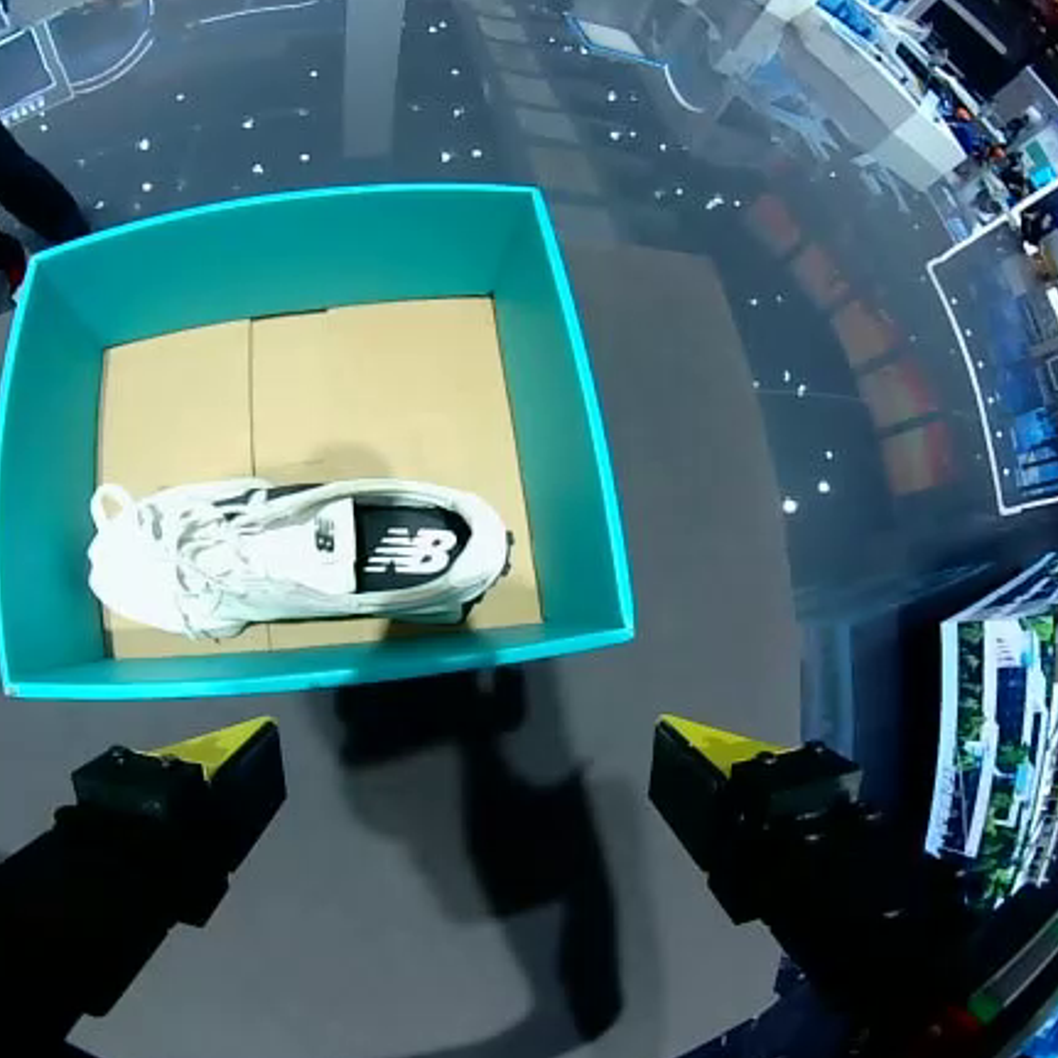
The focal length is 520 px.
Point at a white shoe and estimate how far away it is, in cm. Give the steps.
Location: (300, 551)
Endpoints: (301, 484), (301, 622)
Size in the image = 622 - 484 = 138 px
Actual size: about 7.9 cm
Depth = focal length * actual size / size in the image = 520 * 7.9 / 138 = 29.8 cm
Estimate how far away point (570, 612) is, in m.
0.339
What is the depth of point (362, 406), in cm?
39.8
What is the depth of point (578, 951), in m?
0.370
